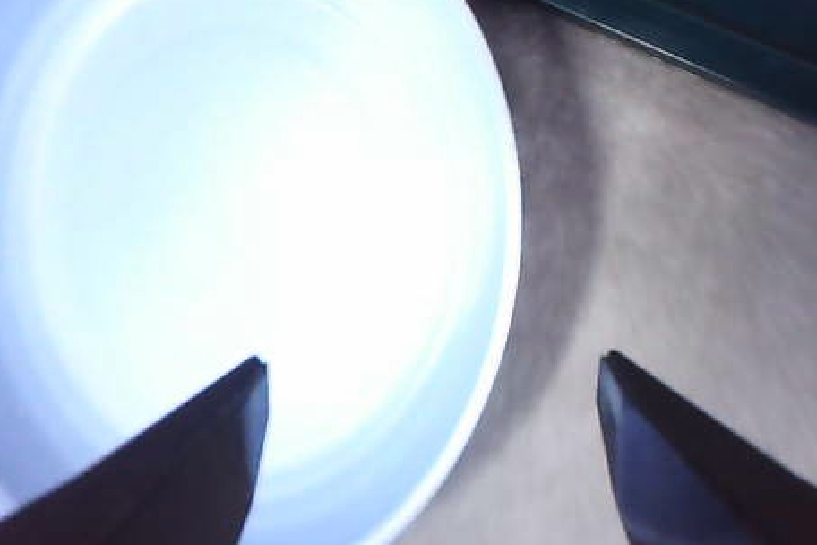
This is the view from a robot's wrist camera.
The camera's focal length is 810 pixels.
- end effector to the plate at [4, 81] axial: 14.6 centimeters
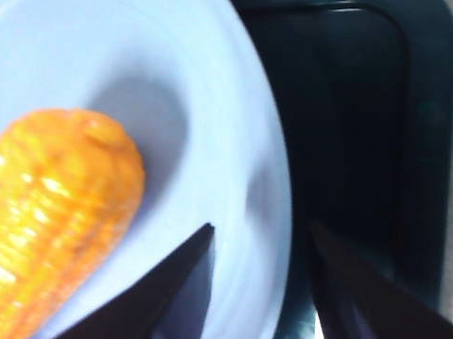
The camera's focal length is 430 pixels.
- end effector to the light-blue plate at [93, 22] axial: 6.7 centimeters
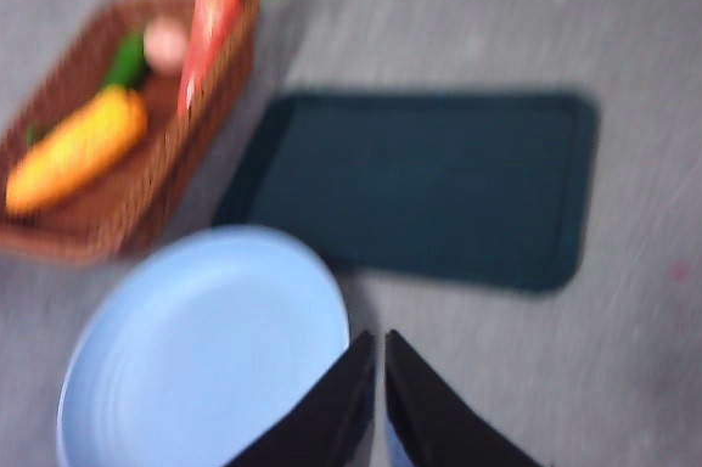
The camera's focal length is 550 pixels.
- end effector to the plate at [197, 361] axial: 20.6 centimeters
